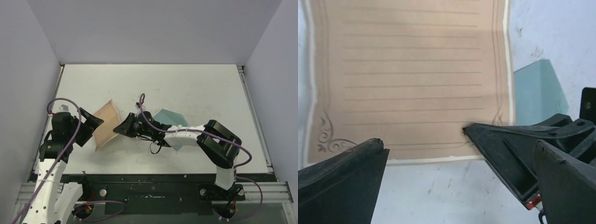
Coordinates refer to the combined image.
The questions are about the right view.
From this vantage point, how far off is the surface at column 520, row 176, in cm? 22.7 cm.
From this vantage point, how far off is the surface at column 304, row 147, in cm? 26.4 cm.
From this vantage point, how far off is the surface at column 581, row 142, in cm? 22.9 cm.
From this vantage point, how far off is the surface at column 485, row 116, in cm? 24.0 cm.
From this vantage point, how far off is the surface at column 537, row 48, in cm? 46.0 cm.
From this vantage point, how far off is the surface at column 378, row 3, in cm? 25.6 cm.
